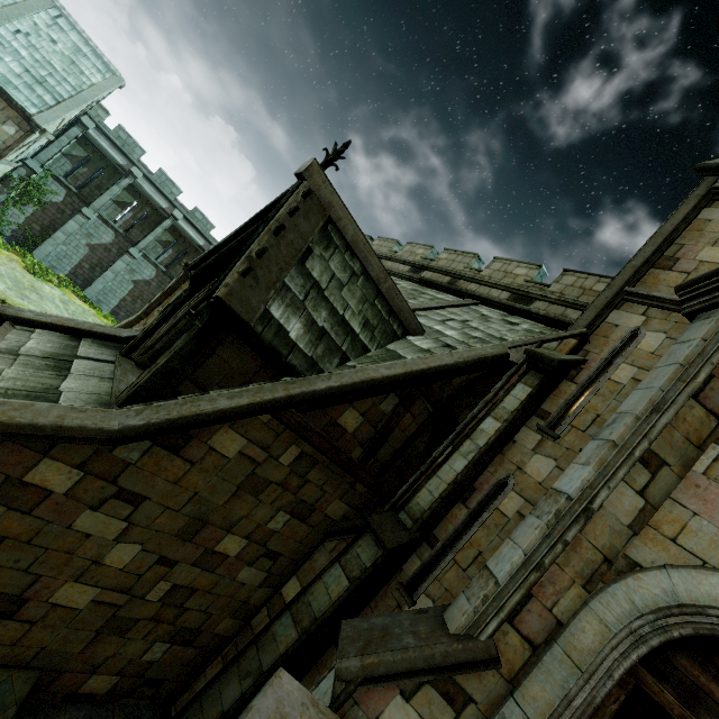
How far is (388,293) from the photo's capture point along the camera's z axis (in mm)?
8930

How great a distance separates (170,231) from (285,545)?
29.5 meters

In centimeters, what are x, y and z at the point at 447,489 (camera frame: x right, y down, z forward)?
(179, 264, 731)

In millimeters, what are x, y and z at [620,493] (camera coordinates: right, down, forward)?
(3224, 1657, 4438)

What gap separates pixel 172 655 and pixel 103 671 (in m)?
1.18

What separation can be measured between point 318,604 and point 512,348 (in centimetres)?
699

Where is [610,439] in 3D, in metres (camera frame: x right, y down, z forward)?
(3.31, 1.06, 4.74)

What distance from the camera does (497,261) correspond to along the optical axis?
1454cm

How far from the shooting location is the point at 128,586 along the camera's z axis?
20.6 feet

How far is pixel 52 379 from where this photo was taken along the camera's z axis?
595 cm

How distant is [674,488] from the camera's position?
14.5 feet

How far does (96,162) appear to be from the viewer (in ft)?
84.3

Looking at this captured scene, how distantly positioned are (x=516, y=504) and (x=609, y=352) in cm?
391

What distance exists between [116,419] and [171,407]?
722 mm

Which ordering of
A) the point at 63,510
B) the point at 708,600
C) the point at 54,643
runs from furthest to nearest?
the point at 54,643 > the point at 63,510 > the point at 708,600

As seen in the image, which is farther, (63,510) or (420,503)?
(420,503)

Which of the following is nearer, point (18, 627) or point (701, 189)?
point (18, 627)

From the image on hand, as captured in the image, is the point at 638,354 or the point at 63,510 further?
the point at 638,354

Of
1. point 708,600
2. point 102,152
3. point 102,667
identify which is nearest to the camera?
point 708,600

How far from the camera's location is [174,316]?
7.86 m

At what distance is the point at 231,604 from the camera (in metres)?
7.68

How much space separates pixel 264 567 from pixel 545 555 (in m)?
5.90

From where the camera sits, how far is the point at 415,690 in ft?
13.5
